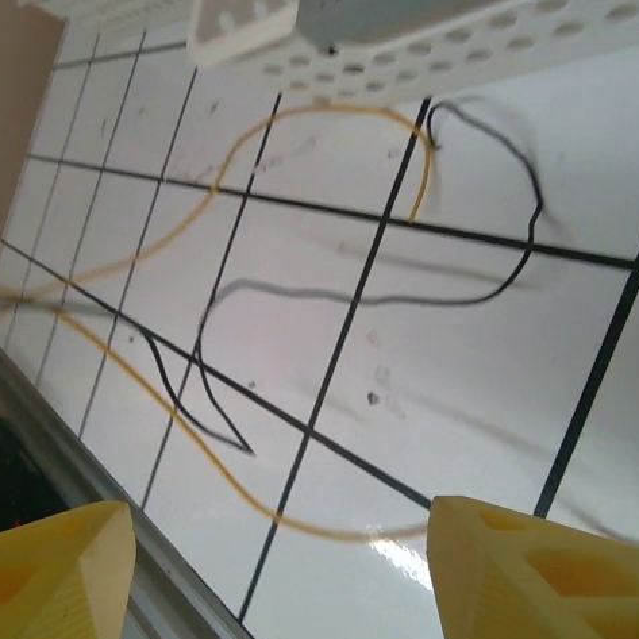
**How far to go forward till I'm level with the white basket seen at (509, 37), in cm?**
Estimated 13.1 cm.

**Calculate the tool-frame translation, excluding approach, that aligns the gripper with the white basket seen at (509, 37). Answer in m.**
It's 0.077 m right and 0.081 m up.

